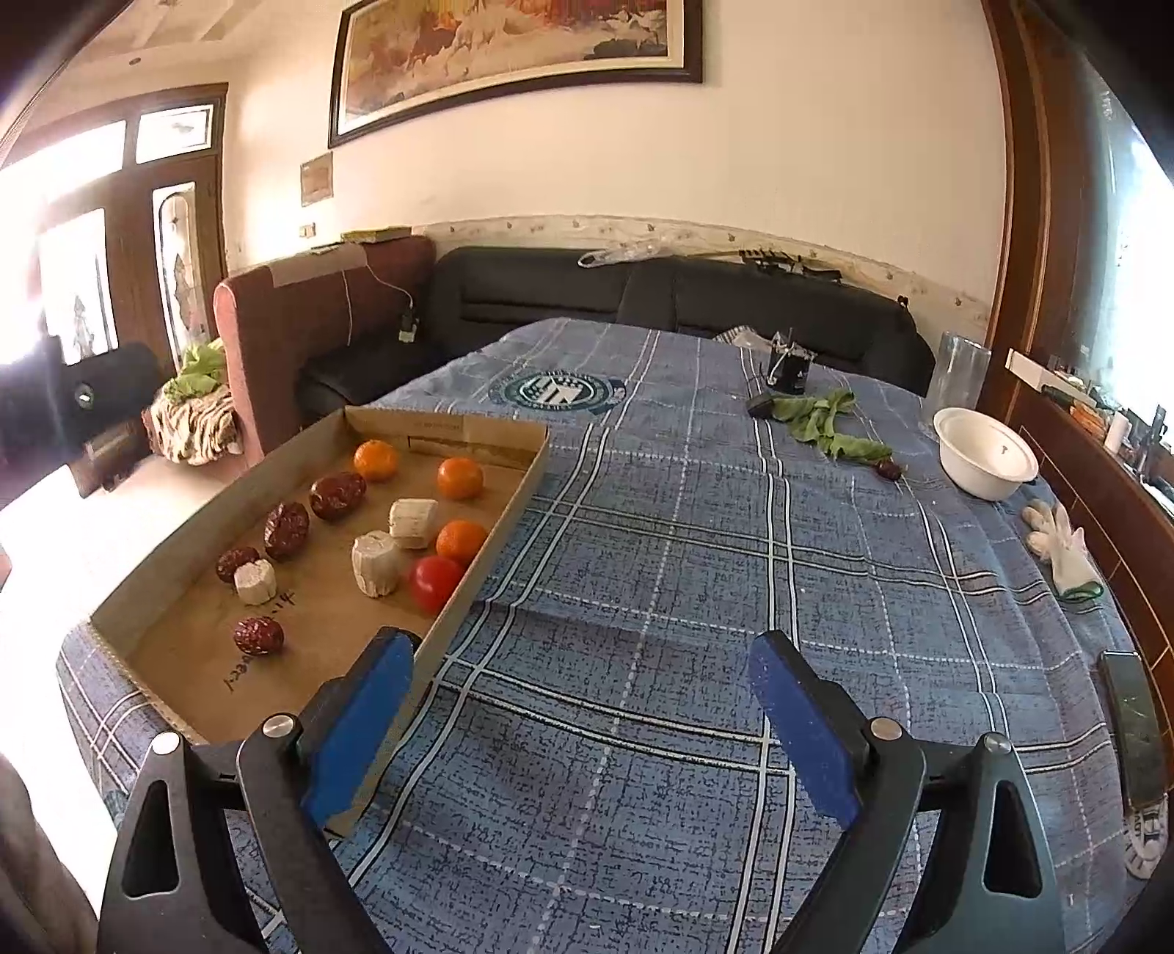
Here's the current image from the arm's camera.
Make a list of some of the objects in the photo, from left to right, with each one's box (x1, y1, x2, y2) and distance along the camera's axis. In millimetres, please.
- dried red date: [216, 547, 260, 586], 216 mm
- dried red date: [233, 616, 284, 656], 179 mm
- white cylindrical food piece: [234, 559, 277, 606], 205 mm
- dried red date: [263, 502, 310, 561], 244 mm
- black leather sofa: [296, 247, 934, 423], 1525 mm
- dried red date: [310, 472, 367, 522], 274 mm
- white cylindrical food piece: [351, 531, 404, 598], 217 mm
- white cylindrical food piece: [389, 498, 438, 550], 255 mm
- red tomato: [409, 556, 464, 615], 219 mm
- green leafy vegetable: [772, 388, 892, 463], 457 mm

